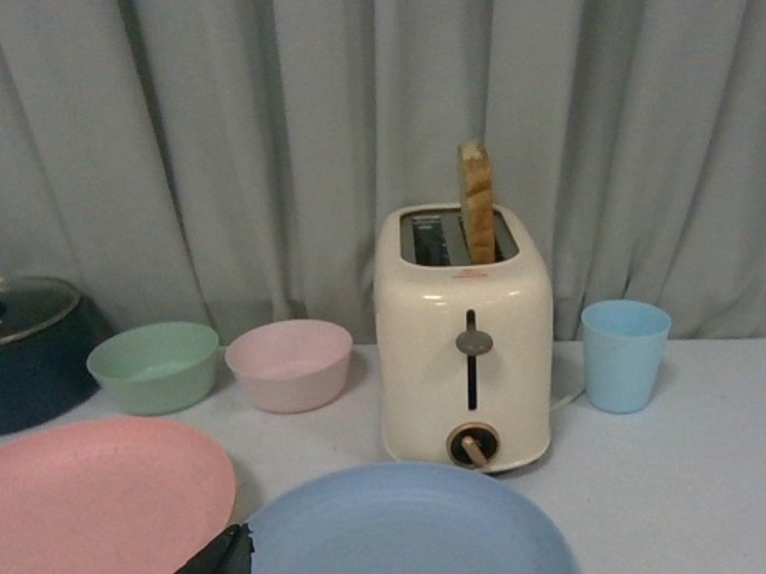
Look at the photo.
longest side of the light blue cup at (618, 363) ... 105 millimeters
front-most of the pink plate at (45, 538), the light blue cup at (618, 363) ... the pink plate
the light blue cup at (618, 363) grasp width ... 64 millimeters
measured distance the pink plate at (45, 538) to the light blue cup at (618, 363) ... 463 millimeters
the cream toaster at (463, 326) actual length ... 188 millimeters
